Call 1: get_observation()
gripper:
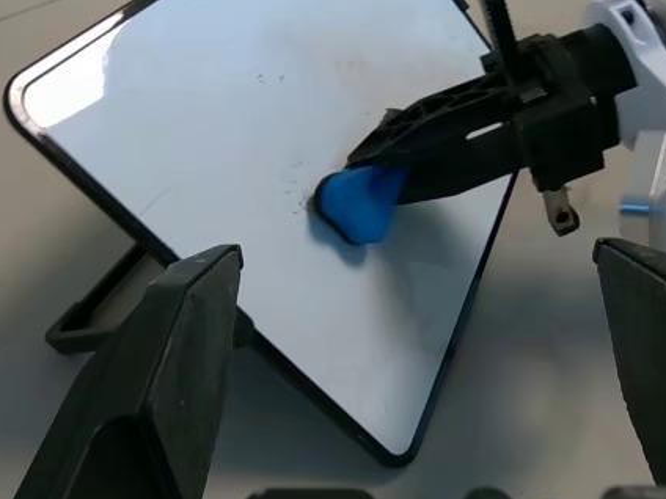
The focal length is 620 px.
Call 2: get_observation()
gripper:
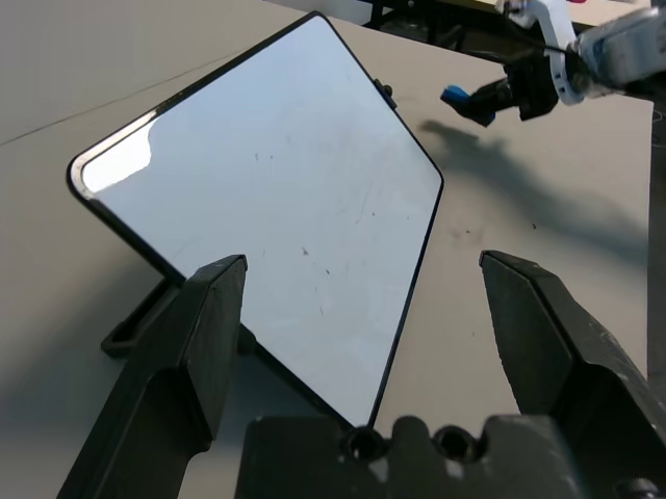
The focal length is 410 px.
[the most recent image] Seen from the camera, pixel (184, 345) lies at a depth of seven centimetres.
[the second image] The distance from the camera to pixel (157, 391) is six centimetres.
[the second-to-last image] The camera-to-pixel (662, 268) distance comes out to nine centimetres.
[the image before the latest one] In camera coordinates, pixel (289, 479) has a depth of twenty-five centimetres.
